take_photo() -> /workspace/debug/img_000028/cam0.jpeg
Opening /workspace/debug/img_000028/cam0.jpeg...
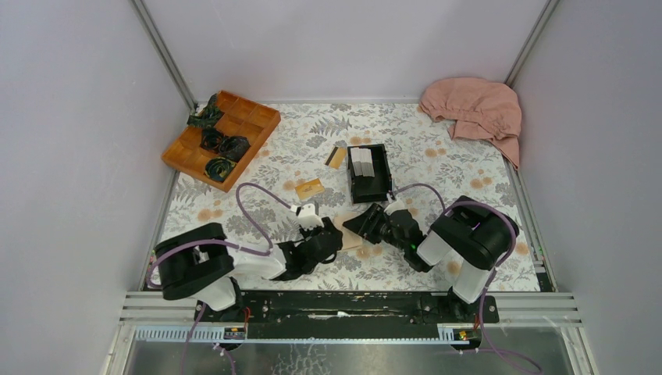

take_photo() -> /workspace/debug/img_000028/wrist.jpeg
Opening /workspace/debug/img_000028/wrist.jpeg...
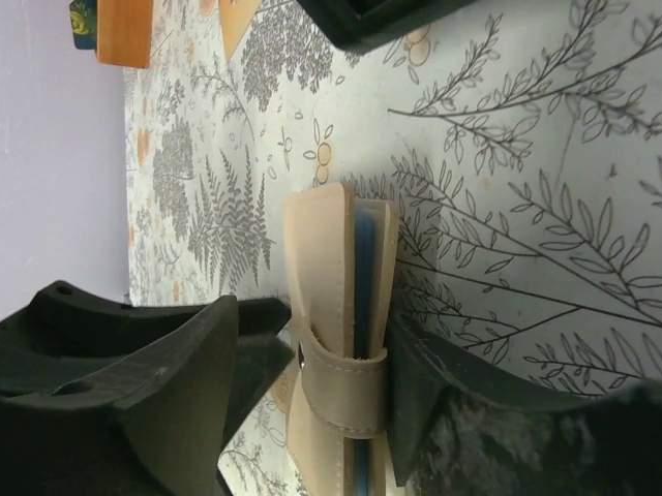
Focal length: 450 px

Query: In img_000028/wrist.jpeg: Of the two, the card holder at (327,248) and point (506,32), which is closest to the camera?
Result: point (506,32)
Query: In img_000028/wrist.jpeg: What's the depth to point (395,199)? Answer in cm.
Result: 14.5 cm
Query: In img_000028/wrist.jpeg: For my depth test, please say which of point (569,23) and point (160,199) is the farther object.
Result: point (160,199)
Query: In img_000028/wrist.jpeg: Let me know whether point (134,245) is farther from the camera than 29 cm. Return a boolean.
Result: true
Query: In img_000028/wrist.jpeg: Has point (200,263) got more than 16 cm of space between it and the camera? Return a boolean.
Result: true
